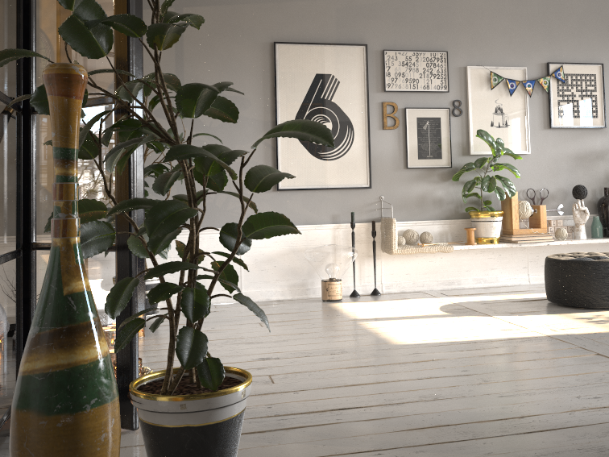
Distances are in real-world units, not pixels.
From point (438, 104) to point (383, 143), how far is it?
626 mm

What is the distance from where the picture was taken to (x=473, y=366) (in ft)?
11.3

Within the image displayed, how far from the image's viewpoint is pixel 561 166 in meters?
6.40

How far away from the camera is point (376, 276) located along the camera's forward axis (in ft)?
20.0

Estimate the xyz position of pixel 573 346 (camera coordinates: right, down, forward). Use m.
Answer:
(1.42, 0.62, 3.80)

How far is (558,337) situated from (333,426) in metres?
1.91

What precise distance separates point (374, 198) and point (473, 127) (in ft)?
3.61

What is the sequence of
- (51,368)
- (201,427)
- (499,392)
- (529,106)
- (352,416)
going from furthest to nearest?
(529,106) → (499,392) → (352,416) → (201,427) → (51,368)

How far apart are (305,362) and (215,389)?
1.64 metres

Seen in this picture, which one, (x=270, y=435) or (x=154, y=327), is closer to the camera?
(x=154, y=327)

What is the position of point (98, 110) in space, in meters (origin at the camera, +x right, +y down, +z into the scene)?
(-0.78, -0.45, 2.73)

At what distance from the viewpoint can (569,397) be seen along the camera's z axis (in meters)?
2.88

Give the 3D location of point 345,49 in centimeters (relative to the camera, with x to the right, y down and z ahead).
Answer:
(35, -152, 594)

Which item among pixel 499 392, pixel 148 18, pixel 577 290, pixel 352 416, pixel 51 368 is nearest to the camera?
pixel 51 368

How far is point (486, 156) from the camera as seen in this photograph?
20.5 feet

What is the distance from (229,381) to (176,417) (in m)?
0.26

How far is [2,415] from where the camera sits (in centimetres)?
265

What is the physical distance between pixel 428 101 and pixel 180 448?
4626 millimetres

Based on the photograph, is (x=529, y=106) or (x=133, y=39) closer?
(x=133, y=39)

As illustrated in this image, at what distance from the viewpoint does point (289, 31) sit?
231 inches

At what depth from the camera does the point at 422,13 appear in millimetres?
6082

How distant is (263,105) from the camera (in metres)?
5.84

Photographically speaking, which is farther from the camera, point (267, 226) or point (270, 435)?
point (270, 435)
